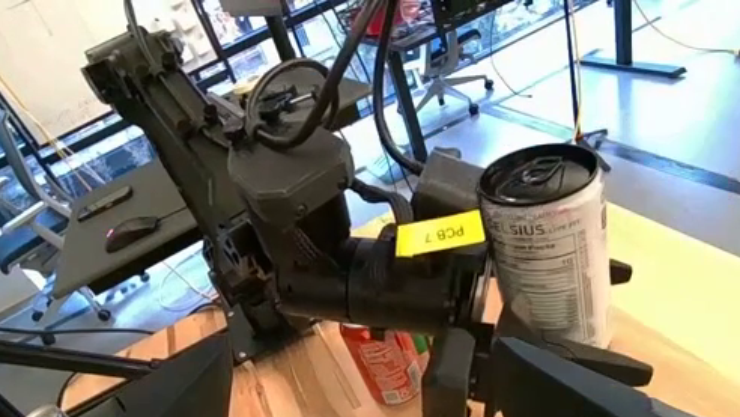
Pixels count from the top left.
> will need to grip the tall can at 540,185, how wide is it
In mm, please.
49 millimetres
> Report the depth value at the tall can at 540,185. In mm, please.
212 millimetres
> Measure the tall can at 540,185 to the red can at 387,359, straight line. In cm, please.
30.8 centimetres
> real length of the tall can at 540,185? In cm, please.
9.1 centimetres
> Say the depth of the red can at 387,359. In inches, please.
19.3 inches
